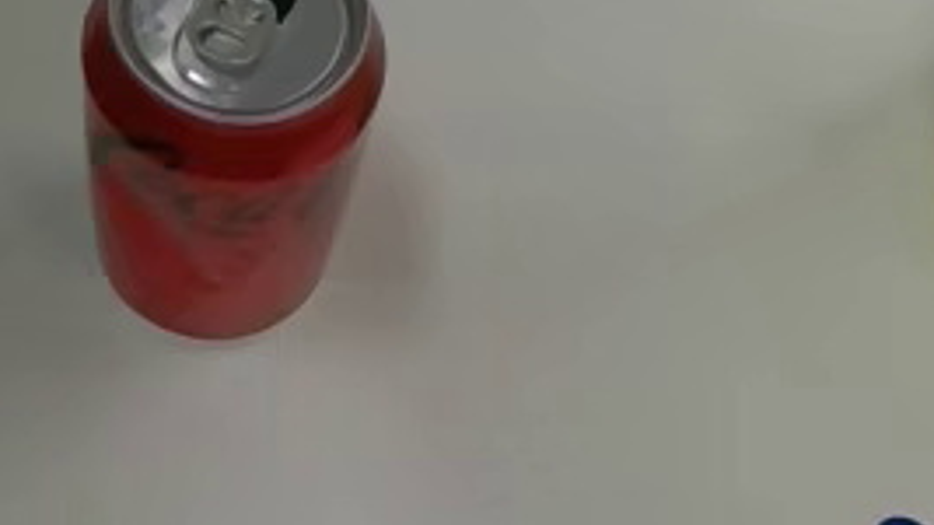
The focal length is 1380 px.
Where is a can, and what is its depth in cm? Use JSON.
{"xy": [229, 89], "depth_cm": 27.9}
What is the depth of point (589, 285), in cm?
40.7
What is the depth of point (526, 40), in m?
0.443
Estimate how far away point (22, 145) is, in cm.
39.3
